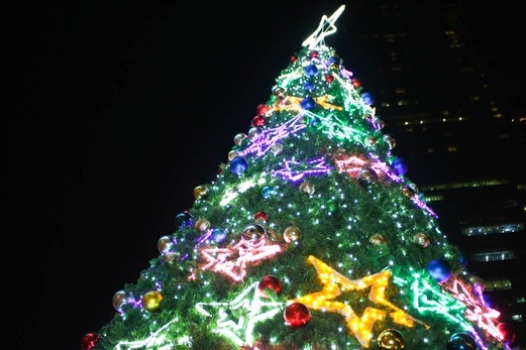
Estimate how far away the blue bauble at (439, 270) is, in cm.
338.3
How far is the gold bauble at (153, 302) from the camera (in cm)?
334.6
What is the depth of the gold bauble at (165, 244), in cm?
431.6
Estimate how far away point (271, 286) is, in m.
2.955
